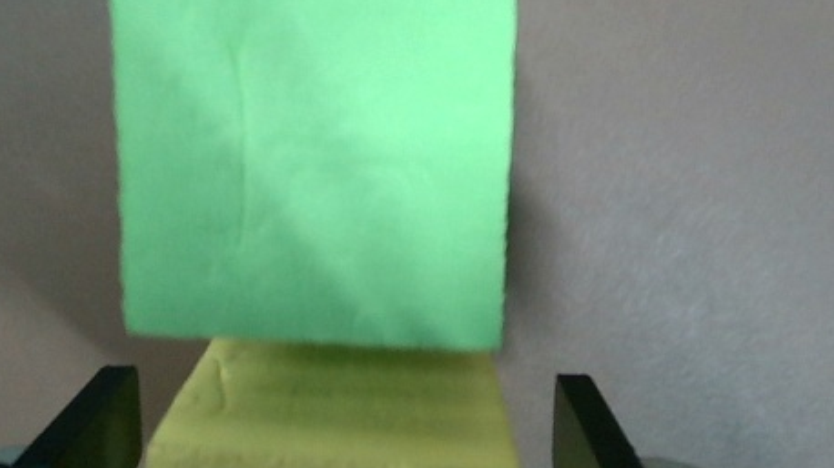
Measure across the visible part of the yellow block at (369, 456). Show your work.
Physical span ≈ 5.7 cm
Endpoints: (146, 456), (516, 456)
Apparent span = 516 - 146 = 370 px
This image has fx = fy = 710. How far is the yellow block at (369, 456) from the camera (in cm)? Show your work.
Distance = focal length · physical span / apparent span = 710 · 5.7 / 370 = 10.9 cm
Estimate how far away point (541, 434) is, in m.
0.176
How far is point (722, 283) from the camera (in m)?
0.170
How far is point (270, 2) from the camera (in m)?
0.100
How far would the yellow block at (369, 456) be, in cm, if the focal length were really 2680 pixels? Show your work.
Distance = focal length · physical span / apparent span = 2680 · 5.7 / 370 = 41.3 cm
